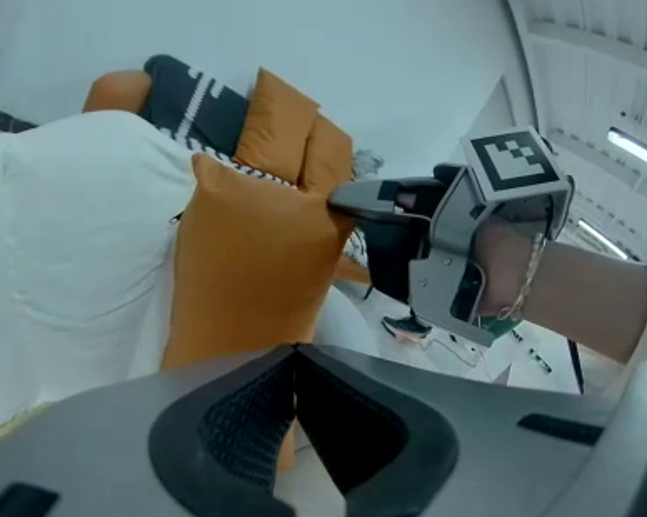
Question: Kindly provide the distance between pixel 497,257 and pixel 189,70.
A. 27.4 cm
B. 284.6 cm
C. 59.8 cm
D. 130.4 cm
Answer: D

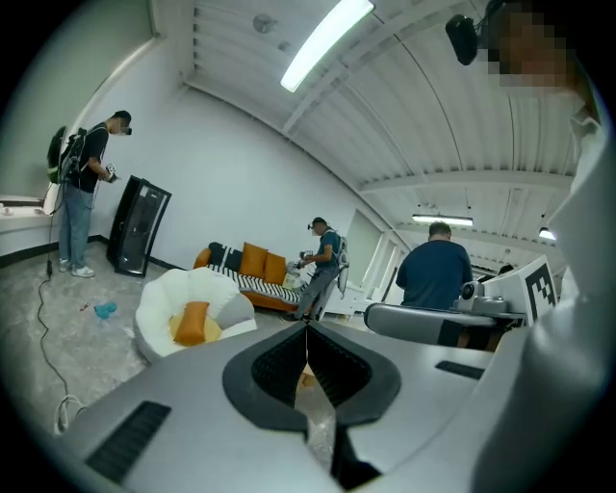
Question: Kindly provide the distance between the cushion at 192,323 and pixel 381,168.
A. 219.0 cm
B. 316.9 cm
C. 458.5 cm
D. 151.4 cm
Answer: B

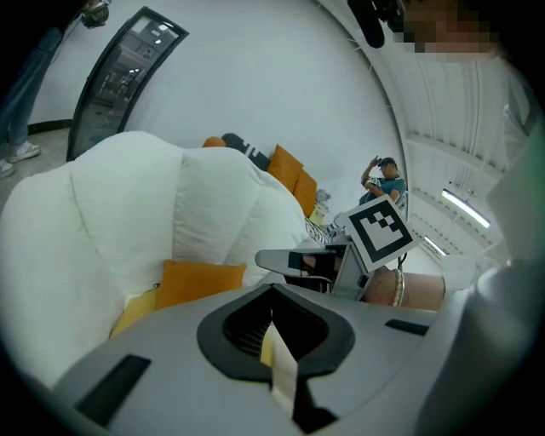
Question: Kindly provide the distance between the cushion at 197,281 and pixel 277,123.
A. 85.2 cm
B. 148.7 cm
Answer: B

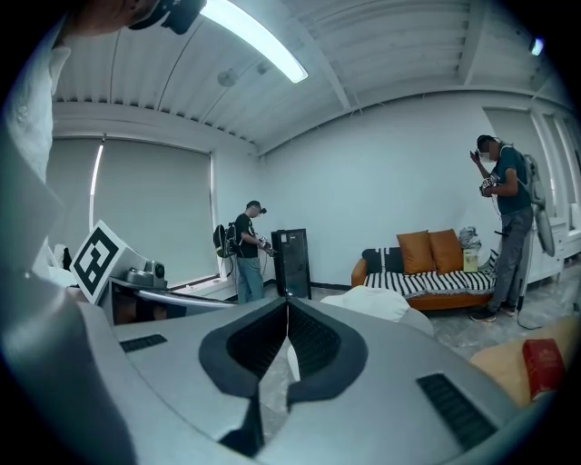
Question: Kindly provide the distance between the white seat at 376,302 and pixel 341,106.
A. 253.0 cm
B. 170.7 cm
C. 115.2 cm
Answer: A

